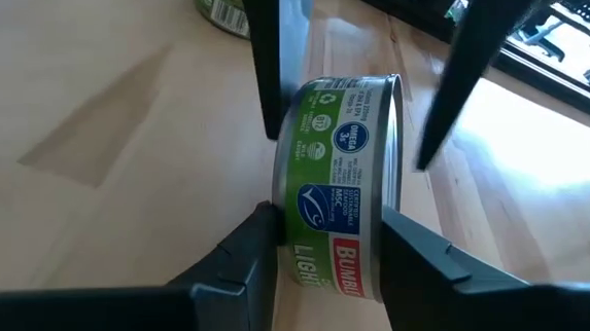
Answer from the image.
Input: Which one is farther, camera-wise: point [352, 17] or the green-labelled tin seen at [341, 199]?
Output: point [352, 17]
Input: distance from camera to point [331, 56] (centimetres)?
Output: approximately 29cm
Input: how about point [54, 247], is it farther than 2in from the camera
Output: yes
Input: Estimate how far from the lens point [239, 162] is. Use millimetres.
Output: approximately 176mm
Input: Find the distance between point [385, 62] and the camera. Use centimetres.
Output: approximately 32cm
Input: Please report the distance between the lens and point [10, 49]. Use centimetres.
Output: approximately 16cm
